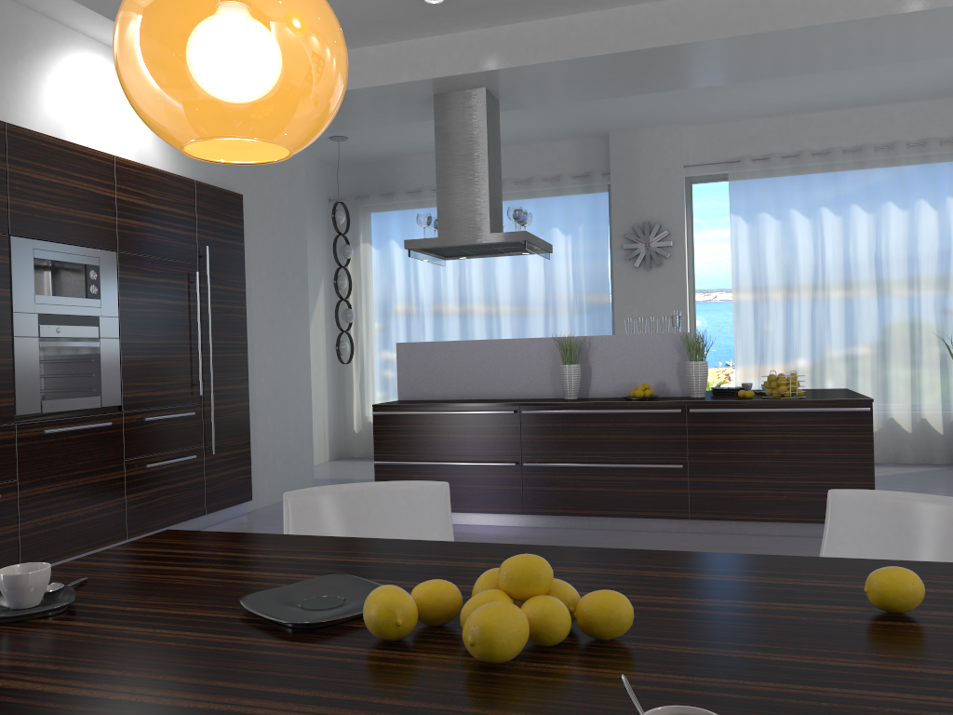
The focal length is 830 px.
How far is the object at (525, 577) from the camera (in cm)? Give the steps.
Endpoints: (497, 577), (553, 577)
Physical size ≈ 8.2 cm
Size in pixels = 553 - 497 = 56 px
Depth = focal length * physical size / size in pixels = 830 * 8.2 / 56 = 121.5 cm
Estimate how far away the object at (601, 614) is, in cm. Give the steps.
Endpoints: (574, 613), (633, 613)
Physical size ≈ 8.4 cm
Size in pixels = 633 - 574 = 59 px
Depth = focal length * physical size / size in pixels = 830 * 8.4 / 59 = 118.2 cm
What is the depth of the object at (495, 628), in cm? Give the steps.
Endpoints: (462, 632), (529, 632)
Physical size ≈ 8.9 cm
Size in pixels = 529 - 462 = 67 px
Depth = focal length * physical size / size in pixels = 830 * 8.9 / 67 = 110.3 cm
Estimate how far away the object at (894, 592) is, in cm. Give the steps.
Endpoints: (864, 589), (924, 589)
Physical size ≈ 9.2 cm
Size in pixels = 924 - 864 = 60 px
Depth = focal length * physical size / size in pixels = 830 * 9.2 / 60 = 127.3 cm
